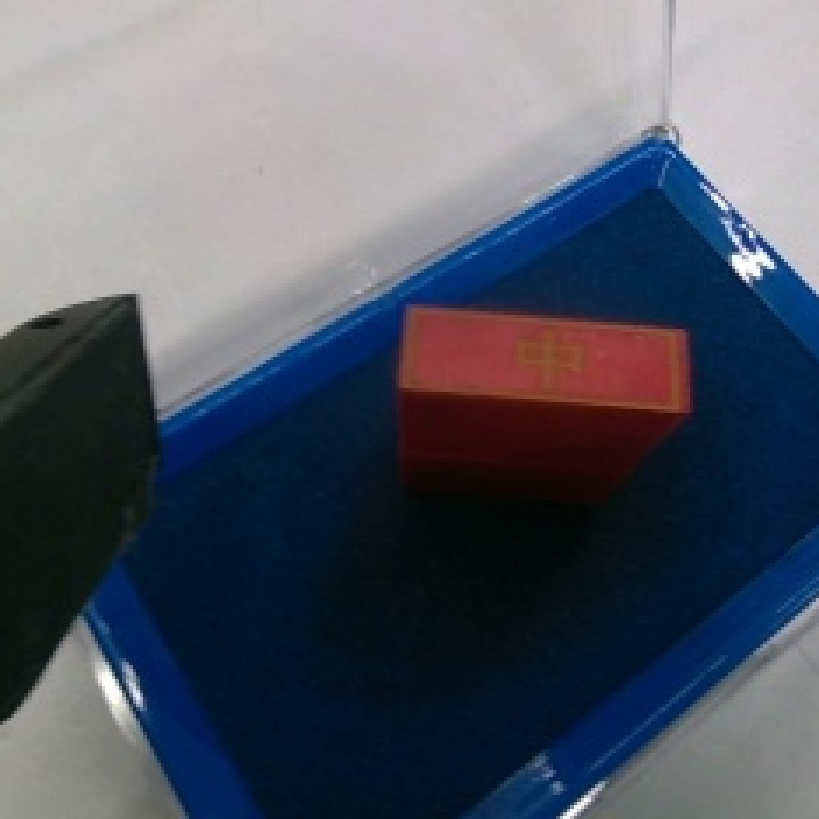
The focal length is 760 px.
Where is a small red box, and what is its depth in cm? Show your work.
Pixel: (540, 400)
Edges: (402, 393), (680, 421)
Size in pixels = sqrt((680 - 402)^2 + (421 - 393)^2) = 279 px
Actual size: about 3.2 cm
Distance from the camera = focal length * actual size / size in pixels = 760 * 3.2 / 279 = 8.7 cm
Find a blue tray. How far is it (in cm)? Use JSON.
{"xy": [467, 278], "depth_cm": 13.4}
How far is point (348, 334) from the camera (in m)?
0.128
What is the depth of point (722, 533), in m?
0.121
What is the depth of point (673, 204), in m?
0.145
